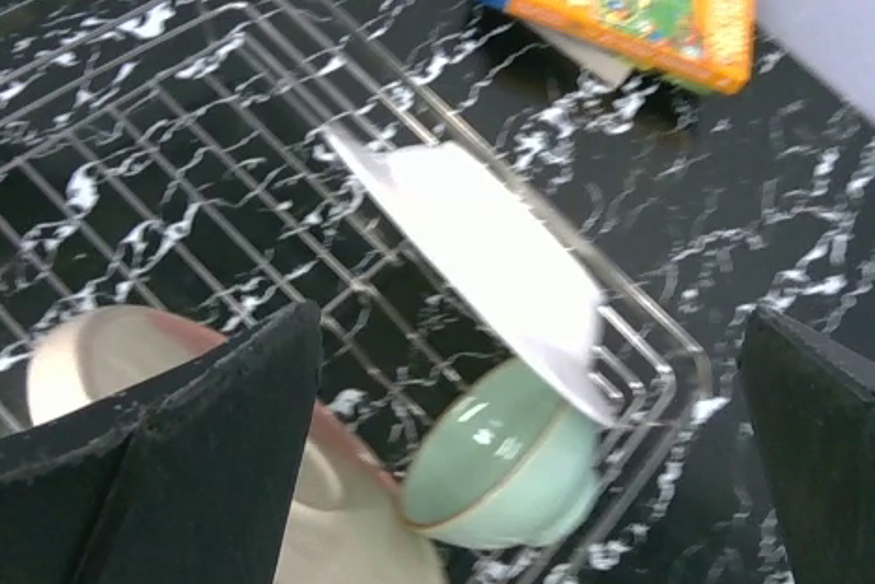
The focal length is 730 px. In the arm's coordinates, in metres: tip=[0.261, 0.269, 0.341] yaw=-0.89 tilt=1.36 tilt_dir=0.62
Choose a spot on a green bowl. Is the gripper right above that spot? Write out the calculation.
Green bowl: at (540, 489)
Going straight down, the gripper lands at: (402, 498)
Gap right in the image: about 0.059 m
Gap up in the image: about -0.002 m
Image right, in the arm's axes = (cos(yaw), sin(yaw)) = (cos(-0.89), sin(-0.89)) = (0.629, -0.777)
Image up, in the arm's axes = (-sin(yaw), cos(yaw)) = (0.777, 0.629)
Move = gap right * image right + gap up * image up = 0.059 * (0.629, -0.777) + (-0.002) * (0.777, 0.629) = (0.036, -0.047) m
New position = tip + move = (0.261, 0.269) + (0.036, -0.047) = (0.297, 0.222) m
Length of the move = sqrt(0.036^2 + (-0.047)^2) = 0.059 m
Lined up (within 0.02 m)? 0.059 >= 0.02, so no
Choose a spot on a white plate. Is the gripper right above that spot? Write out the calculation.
White plate: at (454, 209)
Going straight down, the gripper lands at: (402, 498)
Gap right in the image: about 0.002 m
Gap up in the image: about 0.098 m
Image right, in the arm's axes = (cos(yaw), sin(yaw)) = (cos(-0.89), sin(-0.89)) = (0.629, -0.777)
Image up, in the arm's axes = (-sin(yaw), cos(yaw)) = (0.777, 0.629)
Move = gap right * image right + gap up * image up = 0.002 * (0.629, -0.777) + 0.098 * (0.777, 0.629) = (0.077, 0.060) m
New position = tip + move = (0.261, 0.269) + (0.077, 0.060) = (0.338, 0.329) m
Length of the move = sqrt(0.077^2 + 0.060^2) = 0.098 m
Lined up (within 0.02 m)? 0.098 >= 0.02, so no
